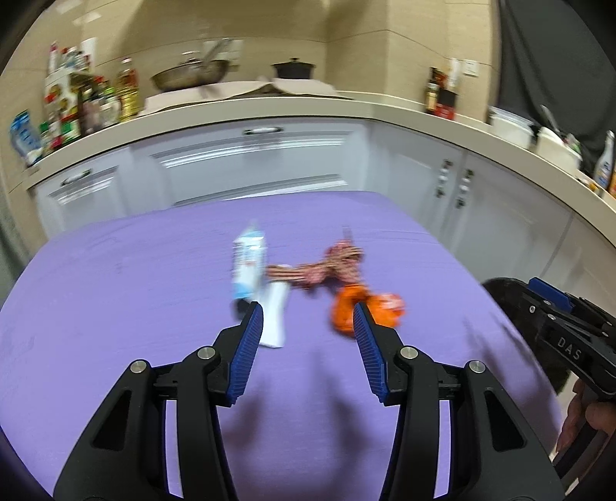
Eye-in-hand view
**Question:** Which has more distance from the camera: point (239, 419) or point (399, 358)? Answer in a sentence.
**Answer:** It would be point (239, 419).

**Question:** Does point (332, 125) sit beyond the 110 centimetres mark from the camera?
**Answer:** No

**Question:** distance camera point (126, 135)
Tell me briefly.
**Answer:** Roughly 44.1 centimetres.

**Question:** Camera-to-point (488, 297) range? Answer in a sentence.
**Answer:** I'd estimate 23.2 centimetres.

**Question:** Given 10 centimetres, is point (431, 348) nearer the camera than that?
**Answer:** No

**Question:** What's the length of the vector from point (431, 348) to point (239, 419)? Answer in a sentence.
**Answer:** They're about 17.1 centimetres apart.

